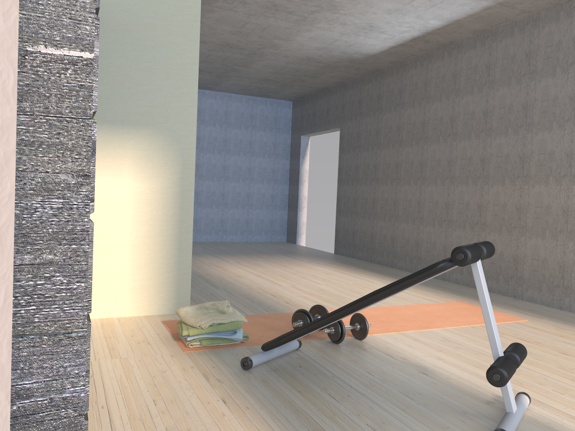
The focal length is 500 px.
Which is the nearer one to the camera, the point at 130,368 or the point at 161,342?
the point at 130,368

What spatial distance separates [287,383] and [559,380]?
4.81ft

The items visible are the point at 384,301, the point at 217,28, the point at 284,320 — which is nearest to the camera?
the point at 284,320

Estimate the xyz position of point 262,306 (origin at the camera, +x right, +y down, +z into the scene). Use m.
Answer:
(-0.21, 0.75, 4.09)

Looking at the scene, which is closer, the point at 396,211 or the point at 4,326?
the point at 4,326

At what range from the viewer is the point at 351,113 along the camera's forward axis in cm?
777

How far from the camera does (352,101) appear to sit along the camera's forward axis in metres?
7.74

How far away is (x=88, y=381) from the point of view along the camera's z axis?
24.8 inches

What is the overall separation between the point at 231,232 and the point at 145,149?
5.87 meters

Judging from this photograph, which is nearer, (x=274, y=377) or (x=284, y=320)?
(x=274, y=377)

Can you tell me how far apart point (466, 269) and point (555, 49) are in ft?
7.77

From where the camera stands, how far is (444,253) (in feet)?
19.2

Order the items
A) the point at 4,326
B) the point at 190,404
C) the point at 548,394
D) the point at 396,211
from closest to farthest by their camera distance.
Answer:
the point at 4,326 < the point at 190,404 < the point at 548,394 < the point at 396,211

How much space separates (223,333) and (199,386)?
627 mm

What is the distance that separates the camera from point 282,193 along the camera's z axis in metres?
9.79

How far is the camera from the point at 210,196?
919cm

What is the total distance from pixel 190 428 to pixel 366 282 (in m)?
3.77

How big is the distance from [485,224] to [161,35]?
3726 mm

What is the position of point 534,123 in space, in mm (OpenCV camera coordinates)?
(2363, -885, 4769)

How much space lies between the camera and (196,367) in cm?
261

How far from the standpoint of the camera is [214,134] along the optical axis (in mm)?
9149

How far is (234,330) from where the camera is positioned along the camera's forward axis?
2984 mm

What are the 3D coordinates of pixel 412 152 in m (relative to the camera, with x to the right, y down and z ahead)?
(1.61, -0.81, 6.41)
